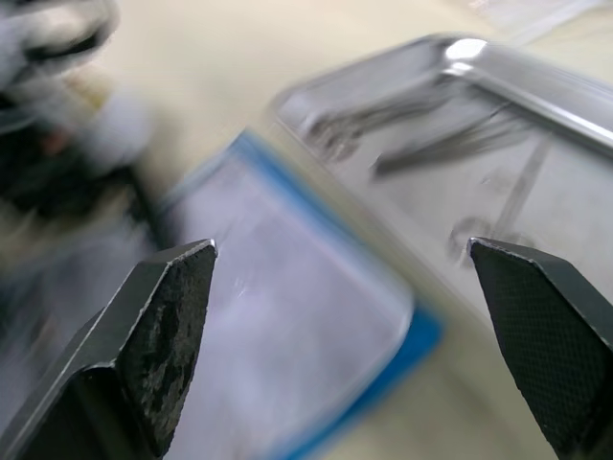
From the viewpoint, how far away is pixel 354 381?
0.530 feet

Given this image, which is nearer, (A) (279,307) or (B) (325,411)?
(B) (325,411)

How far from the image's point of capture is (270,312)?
188 mm

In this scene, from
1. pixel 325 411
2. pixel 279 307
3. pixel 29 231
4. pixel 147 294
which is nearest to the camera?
pixel 147 294

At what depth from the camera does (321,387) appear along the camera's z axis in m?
0.162

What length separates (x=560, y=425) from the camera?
6.6 centimetres

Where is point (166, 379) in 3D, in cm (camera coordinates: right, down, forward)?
(-2.5, 2.8, 6.7)

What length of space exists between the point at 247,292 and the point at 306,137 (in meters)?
0.140

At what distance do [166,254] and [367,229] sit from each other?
155mm

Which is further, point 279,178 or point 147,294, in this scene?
point 279,178

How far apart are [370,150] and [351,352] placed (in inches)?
6.08

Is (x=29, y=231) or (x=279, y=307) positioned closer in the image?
(x=279, y=307)

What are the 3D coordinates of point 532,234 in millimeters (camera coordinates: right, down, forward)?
(133, 5, 217)

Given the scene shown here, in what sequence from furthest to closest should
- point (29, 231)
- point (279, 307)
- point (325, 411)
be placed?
point (29, 231)
point (279, 307)
point (325, 411)

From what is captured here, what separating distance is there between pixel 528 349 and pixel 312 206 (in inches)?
6.78

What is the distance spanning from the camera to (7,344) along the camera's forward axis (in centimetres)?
18.8

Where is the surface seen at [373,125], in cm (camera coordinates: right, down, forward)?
(5.2, -7.9, 29.1)

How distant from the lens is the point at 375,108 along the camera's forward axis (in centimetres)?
30.0

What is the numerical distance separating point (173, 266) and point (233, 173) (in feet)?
0.650

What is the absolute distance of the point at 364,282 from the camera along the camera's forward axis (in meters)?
0.195

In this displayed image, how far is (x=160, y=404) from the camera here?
0.213 feet

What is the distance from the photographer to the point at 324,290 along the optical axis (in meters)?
0.194
